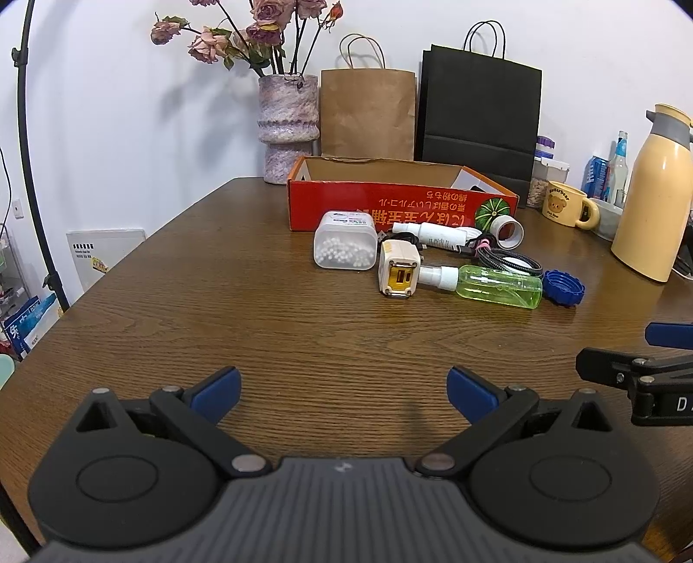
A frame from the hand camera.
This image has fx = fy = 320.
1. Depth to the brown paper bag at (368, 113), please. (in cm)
Estimated at 61.3 cm.
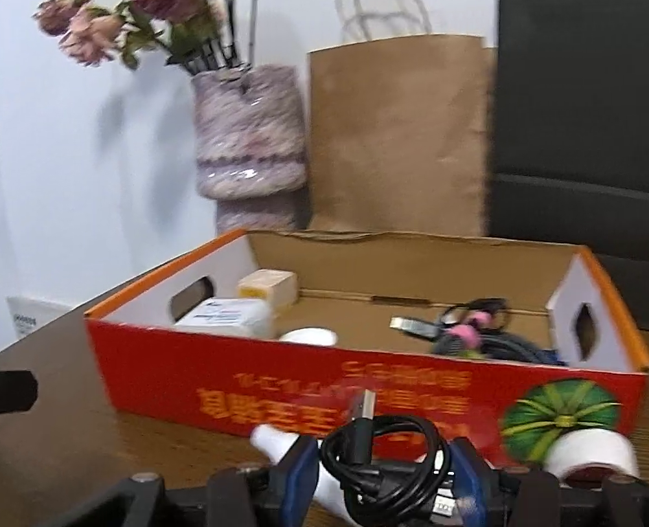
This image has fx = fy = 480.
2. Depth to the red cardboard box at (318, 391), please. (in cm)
Estimated at 23.8 cm.
